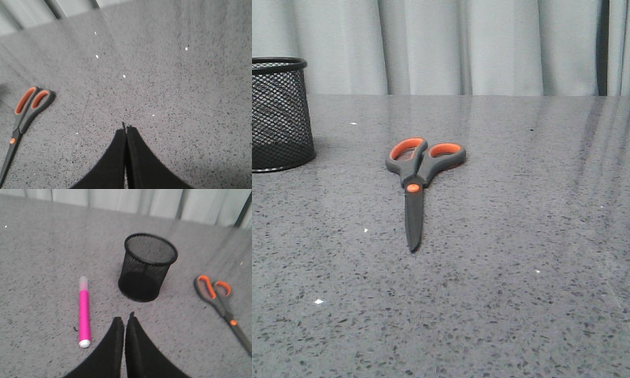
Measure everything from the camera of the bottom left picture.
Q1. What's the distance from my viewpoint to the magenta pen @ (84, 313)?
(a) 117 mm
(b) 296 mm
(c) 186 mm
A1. (b)

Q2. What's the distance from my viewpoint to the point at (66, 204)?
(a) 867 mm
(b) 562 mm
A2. (b)

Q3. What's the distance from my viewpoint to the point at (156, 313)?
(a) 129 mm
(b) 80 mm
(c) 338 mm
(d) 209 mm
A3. (c)

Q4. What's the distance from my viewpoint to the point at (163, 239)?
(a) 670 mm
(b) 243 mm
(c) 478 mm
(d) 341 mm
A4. (d)

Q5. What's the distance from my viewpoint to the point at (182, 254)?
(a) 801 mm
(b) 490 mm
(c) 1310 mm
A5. (b)

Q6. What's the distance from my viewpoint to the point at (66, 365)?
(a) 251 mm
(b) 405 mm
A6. (a)

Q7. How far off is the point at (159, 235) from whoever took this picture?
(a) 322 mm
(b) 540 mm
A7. (b)

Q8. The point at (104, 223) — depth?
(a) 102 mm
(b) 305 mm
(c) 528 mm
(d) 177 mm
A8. (c)

